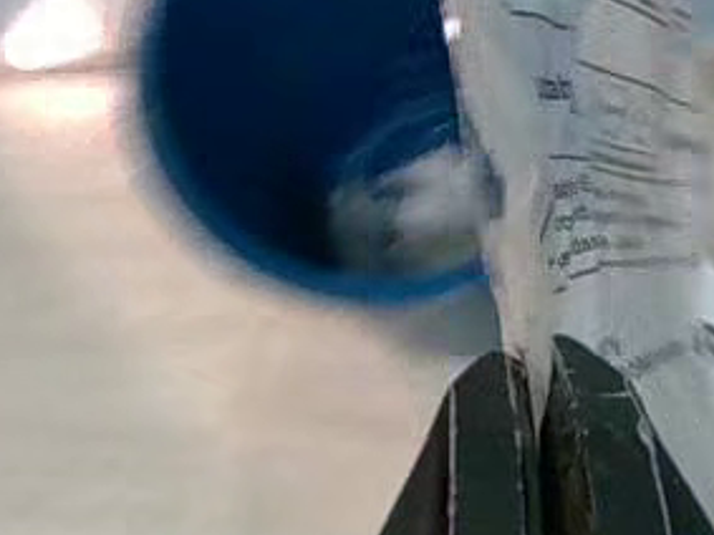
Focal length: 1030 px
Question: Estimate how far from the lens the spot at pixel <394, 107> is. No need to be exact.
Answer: 82cm

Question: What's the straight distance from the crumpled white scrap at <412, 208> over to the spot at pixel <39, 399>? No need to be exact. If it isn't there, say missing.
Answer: 35cm

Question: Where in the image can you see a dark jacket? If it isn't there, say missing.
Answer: missing

